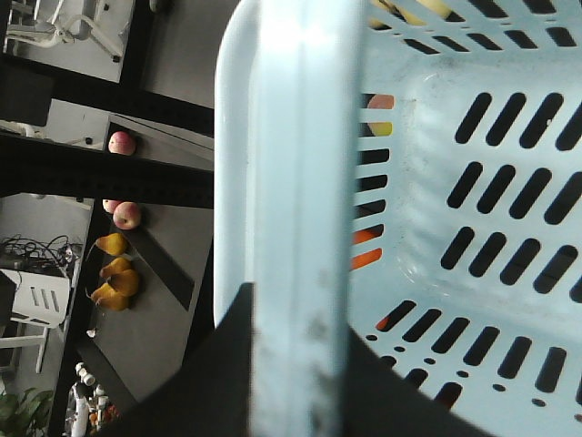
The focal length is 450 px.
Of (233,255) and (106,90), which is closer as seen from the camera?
(233,255)

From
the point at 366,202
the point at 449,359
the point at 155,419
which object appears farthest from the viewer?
the point at 366,202

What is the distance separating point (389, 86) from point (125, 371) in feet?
4.30

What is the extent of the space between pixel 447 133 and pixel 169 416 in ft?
0.86

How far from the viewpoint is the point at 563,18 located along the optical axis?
0.20 metres

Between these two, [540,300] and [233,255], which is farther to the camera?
[540,300]

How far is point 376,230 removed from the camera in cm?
30.7

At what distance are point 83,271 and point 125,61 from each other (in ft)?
2.26

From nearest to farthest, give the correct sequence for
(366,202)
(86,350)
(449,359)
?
1. (449,359)
2. (366,202)
3. (86,350)

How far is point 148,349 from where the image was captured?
1.24 m

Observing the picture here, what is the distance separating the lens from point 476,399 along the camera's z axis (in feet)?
0.74

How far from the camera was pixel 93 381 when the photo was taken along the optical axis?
142.8 centimetres

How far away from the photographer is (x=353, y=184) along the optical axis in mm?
69

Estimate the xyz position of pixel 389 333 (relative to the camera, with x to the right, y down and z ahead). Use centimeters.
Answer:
(6.6, 8.2, 27.8)

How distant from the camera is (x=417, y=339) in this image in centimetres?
27.0

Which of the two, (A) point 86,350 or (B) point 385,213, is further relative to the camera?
(A) point 86,350

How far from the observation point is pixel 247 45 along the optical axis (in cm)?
19.1

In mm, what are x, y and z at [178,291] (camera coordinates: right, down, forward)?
(-249, 223, 1092)

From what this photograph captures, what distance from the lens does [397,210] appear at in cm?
30.6

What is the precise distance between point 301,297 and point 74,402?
5.576 feet

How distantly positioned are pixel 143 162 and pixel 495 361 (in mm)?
655

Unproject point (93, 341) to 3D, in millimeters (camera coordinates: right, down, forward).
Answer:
(-636, 479, 1532)

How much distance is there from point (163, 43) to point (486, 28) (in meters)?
1.28
